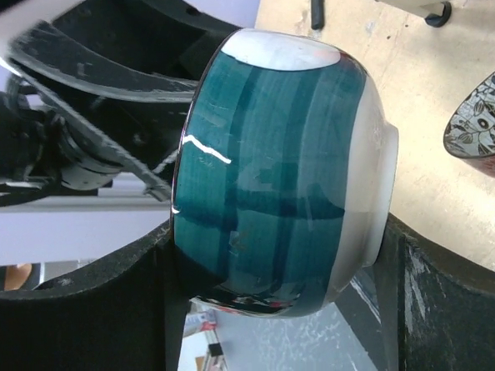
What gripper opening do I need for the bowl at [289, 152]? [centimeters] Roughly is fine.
Width-wise, the bowl at [289, 152] comes in at 7 centimeters.
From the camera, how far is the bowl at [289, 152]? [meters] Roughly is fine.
The bowl at [289, 152] sits 0.10 meters from the camera.
